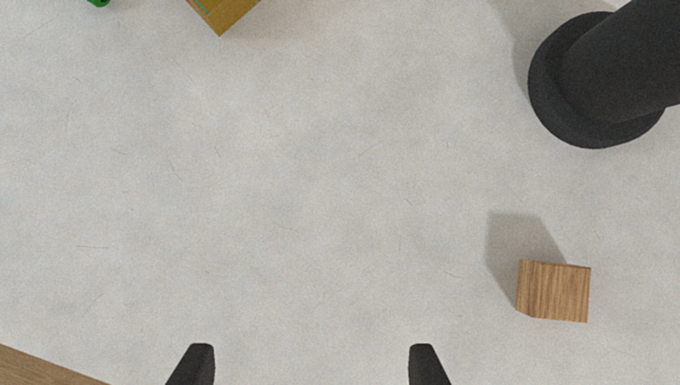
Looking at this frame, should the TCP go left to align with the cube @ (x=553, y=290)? no
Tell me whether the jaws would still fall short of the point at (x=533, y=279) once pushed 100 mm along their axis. yes
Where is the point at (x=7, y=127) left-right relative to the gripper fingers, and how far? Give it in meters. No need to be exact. Approximately 0.21 m to the left.
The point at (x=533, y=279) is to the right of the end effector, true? yes
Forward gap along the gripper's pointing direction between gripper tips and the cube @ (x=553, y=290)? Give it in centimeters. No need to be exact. Close to 20 cm.
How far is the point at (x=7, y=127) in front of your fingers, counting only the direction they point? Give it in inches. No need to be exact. The point at (x=7, y=127) is 11 in ahead.
